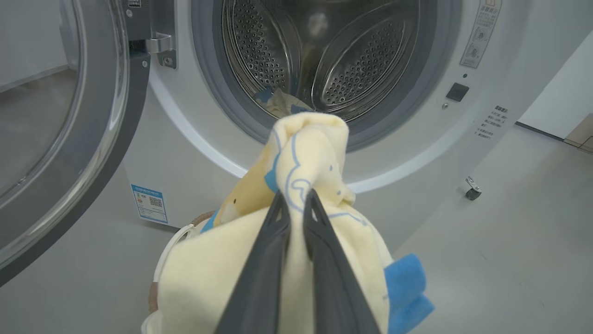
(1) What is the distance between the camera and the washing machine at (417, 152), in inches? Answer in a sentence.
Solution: The distance between the lens and the washing machine at (417, 152) is 14.5 inches.
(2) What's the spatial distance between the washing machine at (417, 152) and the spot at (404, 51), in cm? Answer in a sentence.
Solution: distance from the washing machine at (417, 152) to the spot at (404, 51) is roughly 15.7 centimeters
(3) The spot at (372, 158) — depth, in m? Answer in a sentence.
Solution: The estimated depth of the spot at (372, 158) from the camera is 0.389 meters.
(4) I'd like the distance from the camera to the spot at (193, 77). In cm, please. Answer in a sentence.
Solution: The spot at (193, 77) is at a depth of 31.3 centimeters.
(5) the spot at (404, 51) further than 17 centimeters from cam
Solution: yes
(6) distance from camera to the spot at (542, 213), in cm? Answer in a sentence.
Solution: The spot at (542, 213) sits 103.8 centimeters from the camera.
